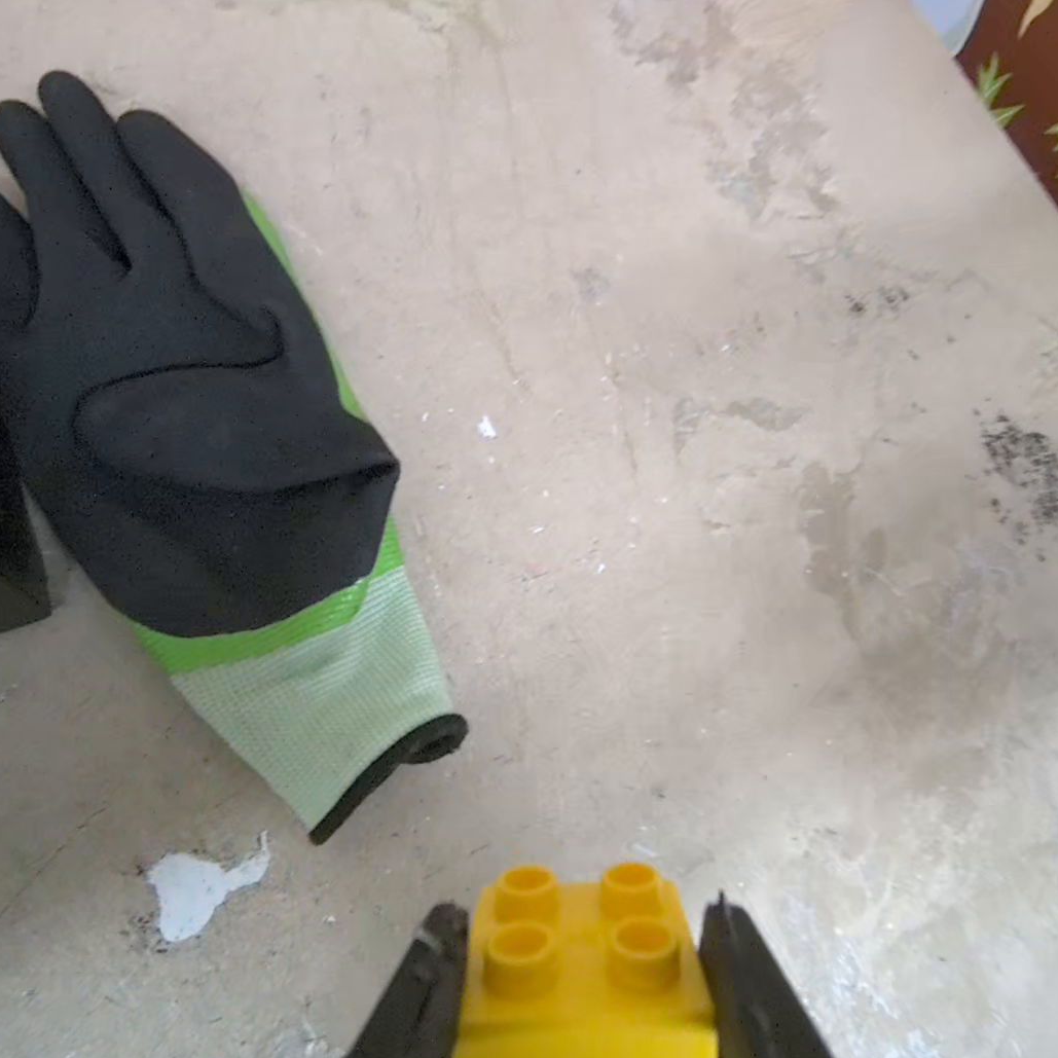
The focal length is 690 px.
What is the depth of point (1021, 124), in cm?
51.4
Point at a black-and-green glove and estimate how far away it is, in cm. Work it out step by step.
Position in the image: (208, 466)
Opposite edges: (14, 101), (377, 782)
Apparent size = √((377 − 14)² + (782 − 101)²) = 772 px
Real size ≈ 23.5 cm
Distance from the camera = focal length × real size / apparent size = 690 × 23.5 / 772 = 21.0 cm
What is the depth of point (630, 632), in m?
0.252
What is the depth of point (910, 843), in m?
0.258
